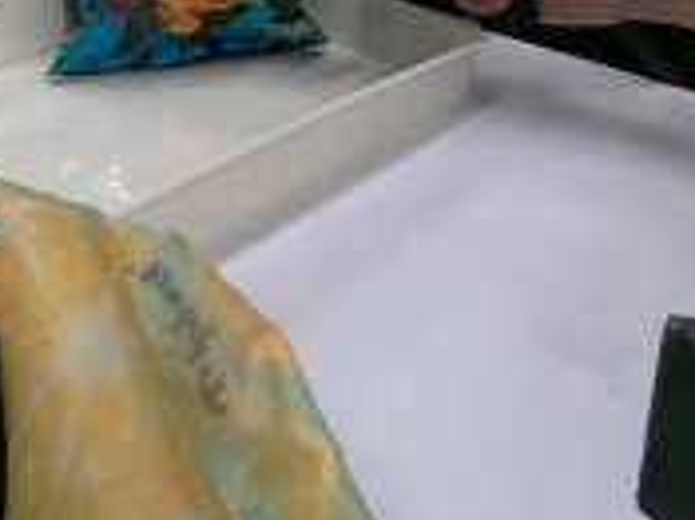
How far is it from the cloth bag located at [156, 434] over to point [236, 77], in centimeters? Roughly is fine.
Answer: 42 cm
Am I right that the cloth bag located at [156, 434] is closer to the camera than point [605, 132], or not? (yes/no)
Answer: yes
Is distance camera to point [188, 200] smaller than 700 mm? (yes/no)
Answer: yes
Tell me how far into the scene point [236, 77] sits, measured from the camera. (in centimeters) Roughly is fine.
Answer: 49 cm
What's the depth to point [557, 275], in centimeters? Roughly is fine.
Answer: 37 cm
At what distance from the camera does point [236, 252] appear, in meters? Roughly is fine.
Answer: 0.34 m
